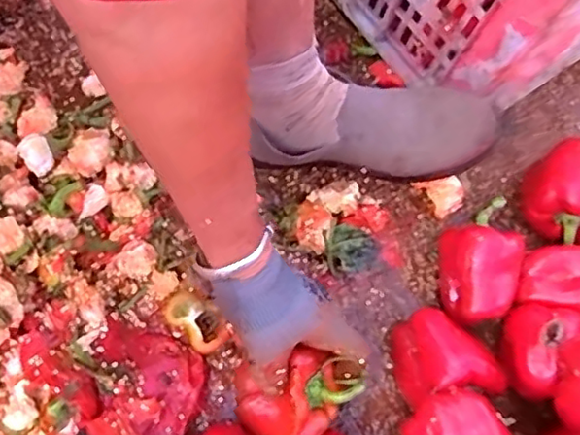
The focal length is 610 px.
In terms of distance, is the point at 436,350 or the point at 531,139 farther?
the point at 531,139

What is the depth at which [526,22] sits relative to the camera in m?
0.48

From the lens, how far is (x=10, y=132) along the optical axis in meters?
0.56

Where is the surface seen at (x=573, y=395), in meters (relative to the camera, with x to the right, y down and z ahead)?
(0.198, 0.127, 0.469)

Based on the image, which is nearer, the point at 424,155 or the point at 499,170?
the point at 424,155

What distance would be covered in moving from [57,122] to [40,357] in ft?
0.78

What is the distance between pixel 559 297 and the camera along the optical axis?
55.3 centimetres

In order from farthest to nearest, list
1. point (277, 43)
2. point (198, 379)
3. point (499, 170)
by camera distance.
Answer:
point (499, 170) → point (198, 379) → point (277, 43)

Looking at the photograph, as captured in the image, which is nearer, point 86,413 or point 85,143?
point 86,413

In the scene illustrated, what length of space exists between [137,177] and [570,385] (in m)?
0.39

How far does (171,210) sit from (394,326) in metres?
0.23

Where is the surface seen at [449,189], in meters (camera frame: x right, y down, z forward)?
(0.144, -0.026, 0.596)

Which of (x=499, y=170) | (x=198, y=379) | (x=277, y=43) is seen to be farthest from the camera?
(x=499, y=170)

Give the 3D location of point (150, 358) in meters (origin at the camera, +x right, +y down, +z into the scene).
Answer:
(-0.125, 0.125, 0.530)

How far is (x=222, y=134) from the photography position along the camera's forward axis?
0.33 meters

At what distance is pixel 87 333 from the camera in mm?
519

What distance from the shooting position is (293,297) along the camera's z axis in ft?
1.47

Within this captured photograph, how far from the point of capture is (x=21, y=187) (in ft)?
1.78

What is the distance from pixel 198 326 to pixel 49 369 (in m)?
0.13

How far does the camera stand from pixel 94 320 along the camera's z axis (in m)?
0.52

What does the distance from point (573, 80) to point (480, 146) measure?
0.23 metres

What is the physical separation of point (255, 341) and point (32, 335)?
0.19m

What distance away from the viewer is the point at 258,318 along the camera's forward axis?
439mm
